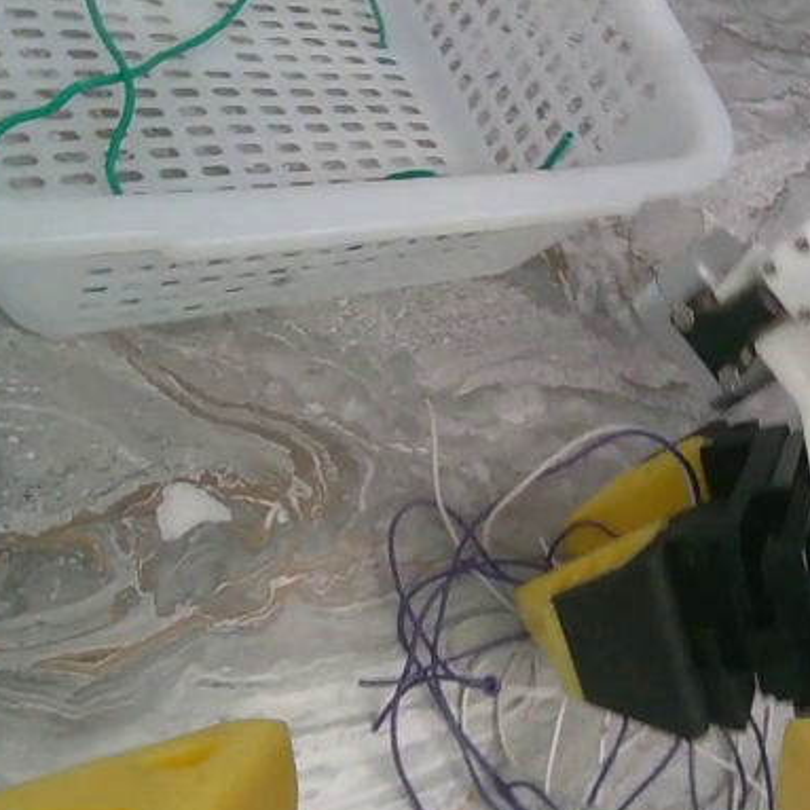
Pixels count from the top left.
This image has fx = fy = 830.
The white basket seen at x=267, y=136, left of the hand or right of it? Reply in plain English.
Relative to the gripper, the white basket seen at x=267, y=136 is on the left.
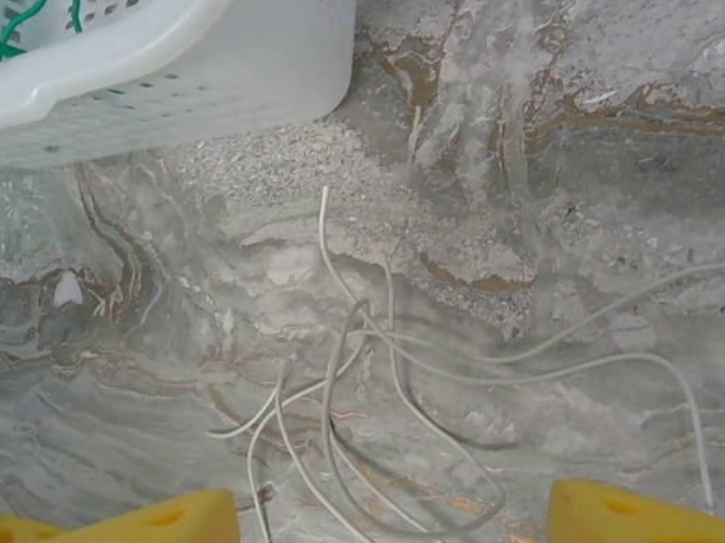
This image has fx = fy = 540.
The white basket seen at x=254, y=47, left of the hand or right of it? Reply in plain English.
Relative to the gripper, the white basket seen at x=254, y=47 is on the left.
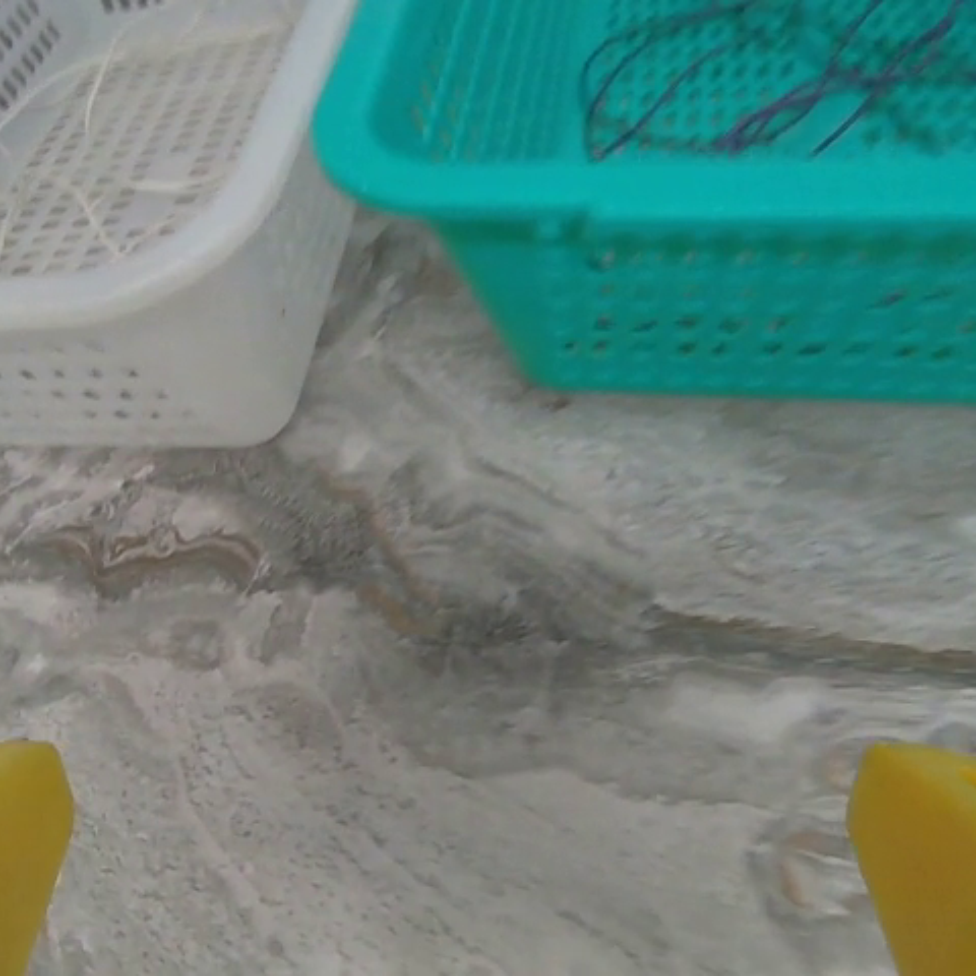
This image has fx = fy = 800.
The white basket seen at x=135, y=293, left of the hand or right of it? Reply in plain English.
Relative to the gripper, the white basket seen at x=135, y=293 is on the left.
